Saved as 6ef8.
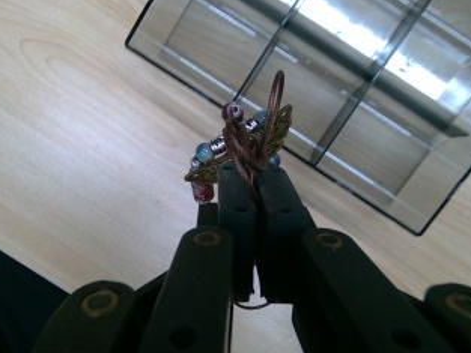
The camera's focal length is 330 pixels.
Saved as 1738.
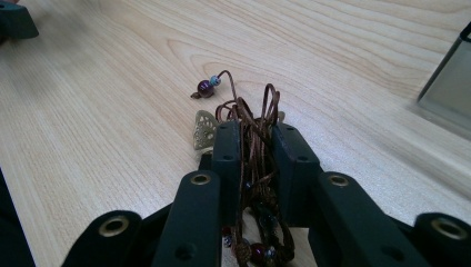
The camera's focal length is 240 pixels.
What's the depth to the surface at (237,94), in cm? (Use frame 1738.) Around 14.6 centimeters
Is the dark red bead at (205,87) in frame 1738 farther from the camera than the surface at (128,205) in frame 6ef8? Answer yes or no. No
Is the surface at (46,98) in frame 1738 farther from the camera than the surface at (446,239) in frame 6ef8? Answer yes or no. No
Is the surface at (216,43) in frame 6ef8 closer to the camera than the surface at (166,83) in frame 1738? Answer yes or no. No
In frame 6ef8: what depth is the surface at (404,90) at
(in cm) Around 20.5 centimeters
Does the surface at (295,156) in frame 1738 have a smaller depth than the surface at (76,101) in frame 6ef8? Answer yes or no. Yes
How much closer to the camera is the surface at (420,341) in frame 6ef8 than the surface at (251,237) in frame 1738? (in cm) 3.9 centimeters
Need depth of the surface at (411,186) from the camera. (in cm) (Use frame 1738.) Around 10.1 centimeters
